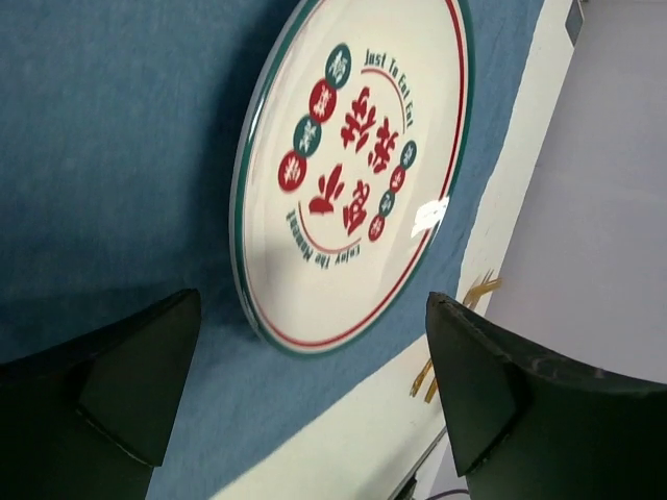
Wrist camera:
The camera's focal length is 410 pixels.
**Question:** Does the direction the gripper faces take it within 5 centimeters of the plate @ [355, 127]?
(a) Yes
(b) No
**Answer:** a

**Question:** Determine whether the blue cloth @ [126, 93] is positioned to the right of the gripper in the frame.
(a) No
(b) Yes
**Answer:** a

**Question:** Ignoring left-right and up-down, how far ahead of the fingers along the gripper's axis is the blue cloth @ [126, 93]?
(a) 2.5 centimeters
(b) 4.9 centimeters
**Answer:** a

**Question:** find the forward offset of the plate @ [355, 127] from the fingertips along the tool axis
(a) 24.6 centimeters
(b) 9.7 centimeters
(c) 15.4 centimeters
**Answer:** b

